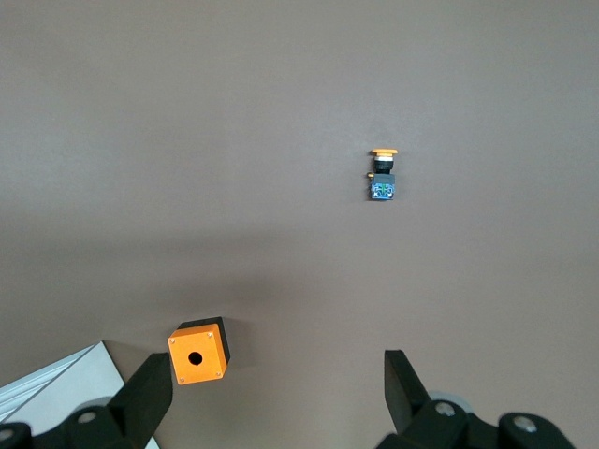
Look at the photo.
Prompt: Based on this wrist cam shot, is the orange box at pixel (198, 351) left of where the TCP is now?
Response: Yes

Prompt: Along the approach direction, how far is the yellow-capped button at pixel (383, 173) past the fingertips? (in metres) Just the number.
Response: 0.400

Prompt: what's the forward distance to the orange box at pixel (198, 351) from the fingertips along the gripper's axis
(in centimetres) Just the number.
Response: 36.8

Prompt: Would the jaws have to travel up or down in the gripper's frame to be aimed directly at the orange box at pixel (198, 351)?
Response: down

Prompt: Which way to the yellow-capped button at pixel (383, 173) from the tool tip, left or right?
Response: right

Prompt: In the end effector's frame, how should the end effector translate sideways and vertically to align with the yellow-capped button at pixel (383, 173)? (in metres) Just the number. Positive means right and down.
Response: 0.139, -0.094

